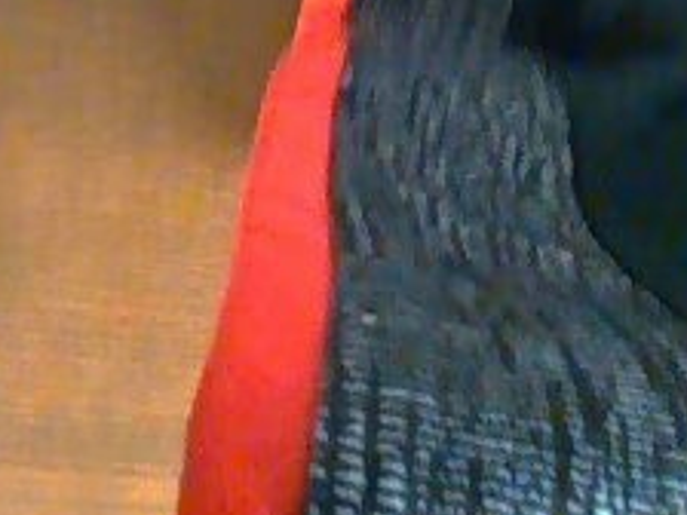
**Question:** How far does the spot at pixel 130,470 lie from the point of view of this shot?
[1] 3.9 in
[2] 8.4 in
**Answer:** [2] 8.4 in

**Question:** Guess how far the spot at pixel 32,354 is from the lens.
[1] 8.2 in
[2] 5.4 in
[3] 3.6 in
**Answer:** [1] 8.2 in

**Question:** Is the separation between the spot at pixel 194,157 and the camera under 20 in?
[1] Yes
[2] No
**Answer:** [1] Yes

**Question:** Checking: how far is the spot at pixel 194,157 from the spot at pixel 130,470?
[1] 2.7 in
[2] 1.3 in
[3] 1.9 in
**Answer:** [1] 2.7 in

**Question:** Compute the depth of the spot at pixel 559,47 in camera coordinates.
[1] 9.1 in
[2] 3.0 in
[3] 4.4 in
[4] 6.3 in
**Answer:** [1] 9.1 in

